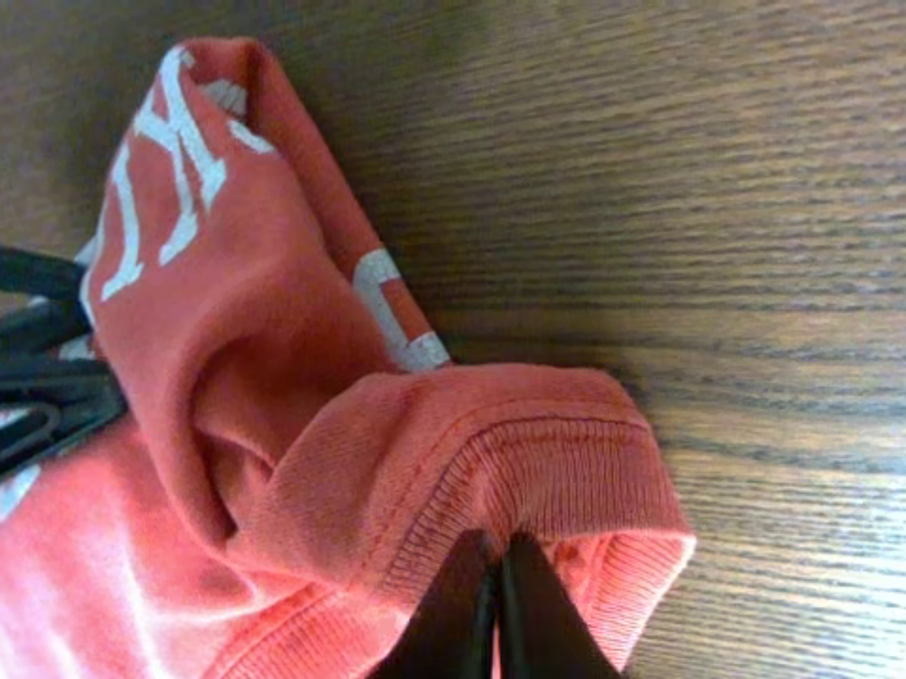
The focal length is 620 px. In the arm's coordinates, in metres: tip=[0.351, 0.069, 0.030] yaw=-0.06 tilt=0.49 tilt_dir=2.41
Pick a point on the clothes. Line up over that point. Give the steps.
Clothes: pixel (255, 359)
Going straight down, the gripper lands at: (568, 478)
Offset right in the image ≈ -0.047 m
Offset up in the image ≈ 0.028 m
Image right, in the arm's axes = (cos(yaw), sin(yaw)) = (cos(-0.06), sin(-0.06)) = (0.998, -0.060)
Image up, in the arm's axes = (-sin(yaw), cos(yaw)) = (0.060, 0.998)
Move = offset right × image right + offset up × image up = -0.047 × (0.998, -0.060) + 0.028 × (0.060, 0.998) = (-0.045, 0.031) m
Goal = tip + move = (0.351, 0.069) + (-0.045, 0.031) = (0.306, 0.100) m
Distance to move = √((-0.045)² + 0.031²) = 0.055 m
Lined up to begin with (within 0.02 m)? 0.055 ≥ 0.02, so no
